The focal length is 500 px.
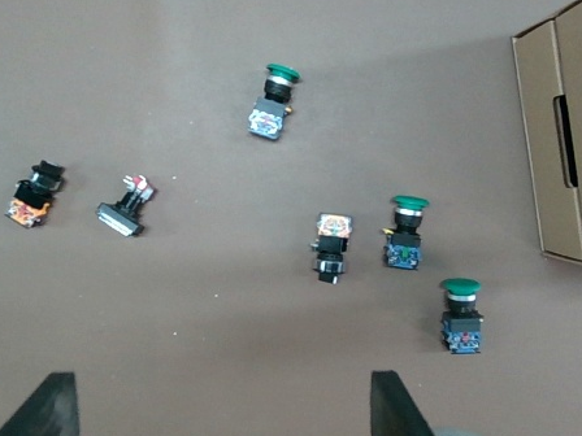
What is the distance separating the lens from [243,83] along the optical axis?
56.5cm

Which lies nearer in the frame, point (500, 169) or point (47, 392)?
point (47, 392)

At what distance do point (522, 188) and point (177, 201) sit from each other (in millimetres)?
390

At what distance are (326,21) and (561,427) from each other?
0.54 metres

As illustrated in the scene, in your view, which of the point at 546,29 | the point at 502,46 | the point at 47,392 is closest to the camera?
the point at 47,392

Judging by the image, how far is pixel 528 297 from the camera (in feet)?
1.93

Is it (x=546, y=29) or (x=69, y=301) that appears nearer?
(x=546, y=29)

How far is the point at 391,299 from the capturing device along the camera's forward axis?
1.925 feet

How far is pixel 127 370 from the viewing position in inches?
23.28

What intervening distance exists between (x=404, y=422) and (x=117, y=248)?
0.51 meters

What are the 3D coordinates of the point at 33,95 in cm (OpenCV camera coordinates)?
(-30.3, -14.4, 56.4)

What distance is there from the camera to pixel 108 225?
57.7cm

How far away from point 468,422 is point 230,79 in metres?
0.48

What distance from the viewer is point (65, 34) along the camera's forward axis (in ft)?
1.83

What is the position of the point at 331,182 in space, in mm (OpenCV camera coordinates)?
(45, -41, 575)

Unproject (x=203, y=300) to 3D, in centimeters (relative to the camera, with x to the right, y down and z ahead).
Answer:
(-10.3, 9.6, 58.5)

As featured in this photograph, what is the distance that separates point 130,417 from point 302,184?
34.6cm

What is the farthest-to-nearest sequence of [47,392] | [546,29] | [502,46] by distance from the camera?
[502,46] > [546,29] > [47,392]

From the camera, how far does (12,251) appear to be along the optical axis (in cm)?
57.8

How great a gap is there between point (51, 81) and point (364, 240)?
40.8 centimetres

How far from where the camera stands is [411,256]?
1.823 feet

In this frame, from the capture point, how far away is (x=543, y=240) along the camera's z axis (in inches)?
22.69

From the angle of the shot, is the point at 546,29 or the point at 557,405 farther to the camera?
the point at 557,405
